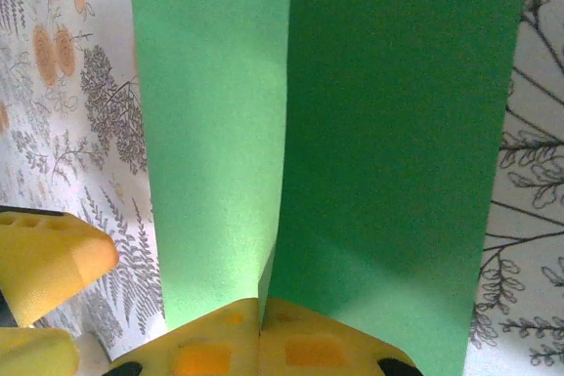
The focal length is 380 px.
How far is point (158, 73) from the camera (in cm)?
15.3
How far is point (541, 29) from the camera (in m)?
0.066
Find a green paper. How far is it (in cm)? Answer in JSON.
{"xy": [402, 40], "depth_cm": 8.2}
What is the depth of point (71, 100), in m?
0.239
